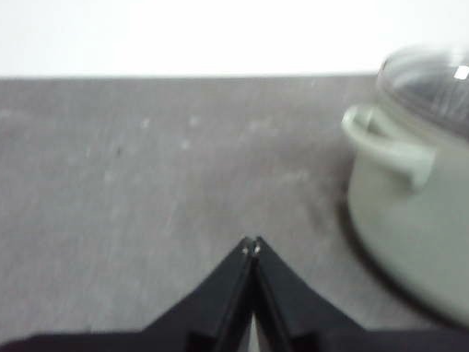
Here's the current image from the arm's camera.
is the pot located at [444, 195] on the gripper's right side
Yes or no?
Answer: Yes
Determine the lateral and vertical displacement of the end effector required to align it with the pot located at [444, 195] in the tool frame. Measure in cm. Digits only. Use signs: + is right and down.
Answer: (11.6, 3.3)
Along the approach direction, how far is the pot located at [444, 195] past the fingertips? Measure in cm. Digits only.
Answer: 11.6
